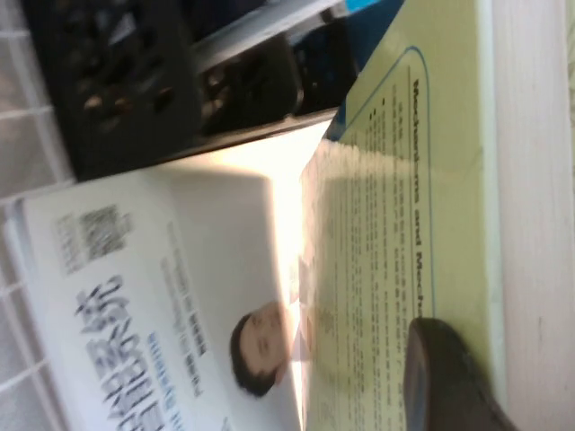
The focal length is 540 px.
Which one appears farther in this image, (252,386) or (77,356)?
(252,386)

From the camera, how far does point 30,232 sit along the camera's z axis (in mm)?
244

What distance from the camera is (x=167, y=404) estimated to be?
285mm

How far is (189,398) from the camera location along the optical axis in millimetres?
298

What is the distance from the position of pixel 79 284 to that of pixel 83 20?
5.17 inches

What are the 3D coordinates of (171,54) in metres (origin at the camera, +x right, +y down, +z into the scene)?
(-0.051, -0.076, 0.247)

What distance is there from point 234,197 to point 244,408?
13.4cm

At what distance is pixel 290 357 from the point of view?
381mm

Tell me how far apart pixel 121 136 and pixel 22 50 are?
0.258 ft

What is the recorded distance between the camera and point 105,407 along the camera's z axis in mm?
255

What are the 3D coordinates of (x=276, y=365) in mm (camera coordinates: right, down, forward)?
(-5, 97, 367)

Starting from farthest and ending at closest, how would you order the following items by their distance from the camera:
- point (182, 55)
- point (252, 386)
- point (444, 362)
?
1. point (252, 386)
2. point (182, 55)
3. point (444, 362)

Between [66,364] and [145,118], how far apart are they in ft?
0.392

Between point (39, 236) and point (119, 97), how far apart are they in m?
0.078

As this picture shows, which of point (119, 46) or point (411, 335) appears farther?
point (119, 46)

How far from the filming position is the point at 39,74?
0.978ft

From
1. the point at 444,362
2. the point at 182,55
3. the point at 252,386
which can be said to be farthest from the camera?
the point at 252,386

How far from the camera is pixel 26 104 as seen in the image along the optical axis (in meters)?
0.290

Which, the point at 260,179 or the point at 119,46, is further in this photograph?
the point at 260,179

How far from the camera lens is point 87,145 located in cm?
29.0

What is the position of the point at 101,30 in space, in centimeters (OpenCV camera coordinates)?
(-8.9, -9.4, 26.8)

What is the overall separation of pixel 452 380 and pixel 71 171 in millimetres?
266

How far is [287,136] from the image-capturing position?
0.372m
